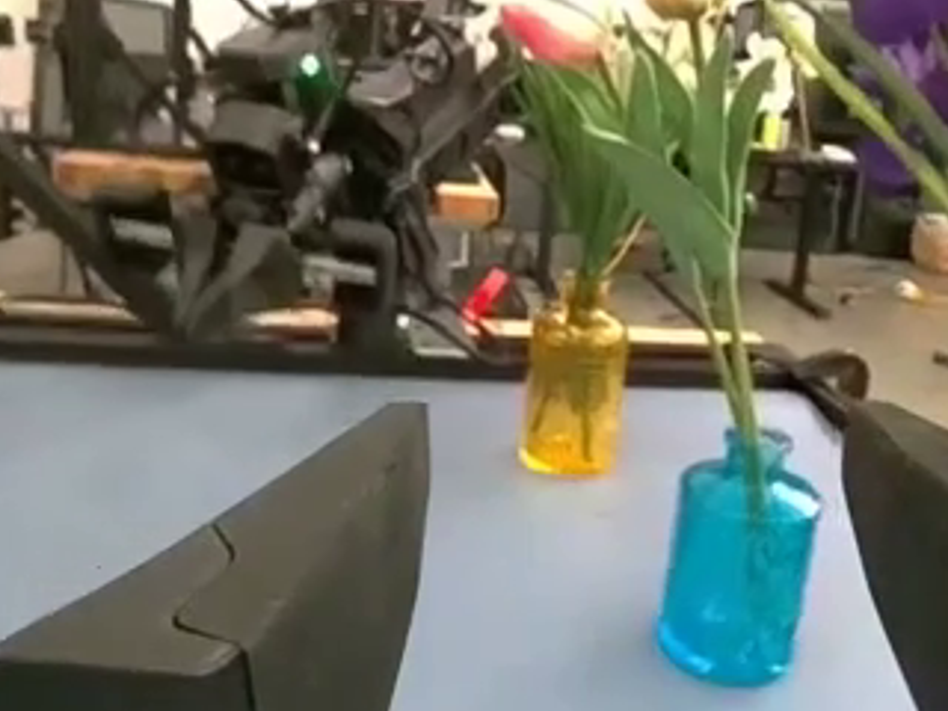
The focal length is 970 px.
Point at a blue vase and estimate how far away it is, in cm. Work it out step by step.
Position in the image: (742, 528)
Endpoints: (715, 683), (763, 436)
Span in the image = √((763 − 715)² + (683 − 436)²) = 252 px
Physical span ≈ 11.1 cm
Distance from the camera = focal length × physical span ÷ span in the image = 970 × 11.1 ÷ 252 = 42.7 cm
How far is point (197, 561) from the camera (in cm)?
6.9
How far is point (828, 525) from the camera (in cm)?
59.0
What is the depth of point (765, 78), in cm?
34.2
